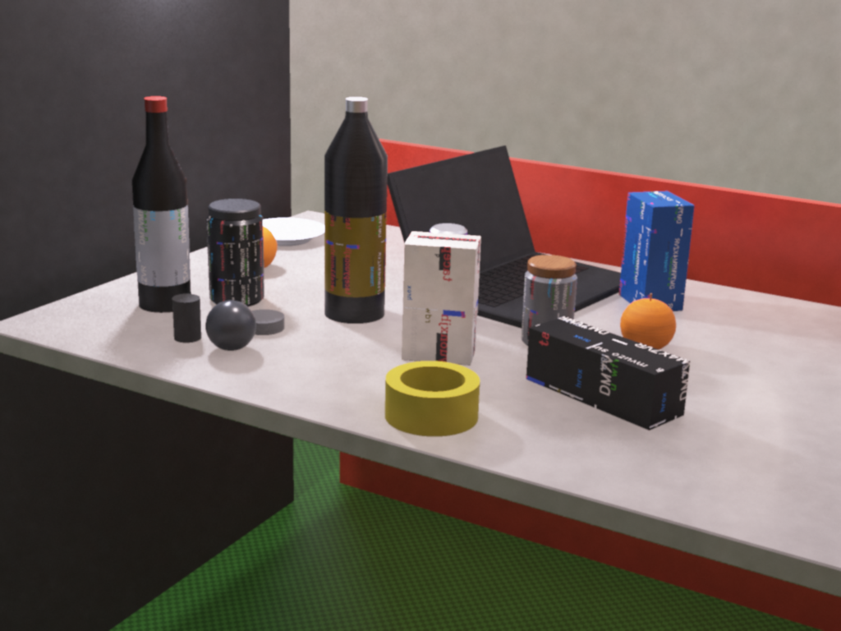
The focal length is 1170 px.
range to the plate at (293, 230):
2.09 metres.
depth to the jar at (236, 251):
1.68 metres.
nearest to cam (the point at (224, 232)|the box at (608, 371)):
The box at (608, 371).
the point at (570, 254) vs the point at (541, 310) depth delta:
0.58 metres.
the point at (93, 74) compared to the point at (761, 422), nearer:
The point at (761, 422).
distance the plate at (293, 230) to the jar at (236, 251):
0.42 metres.
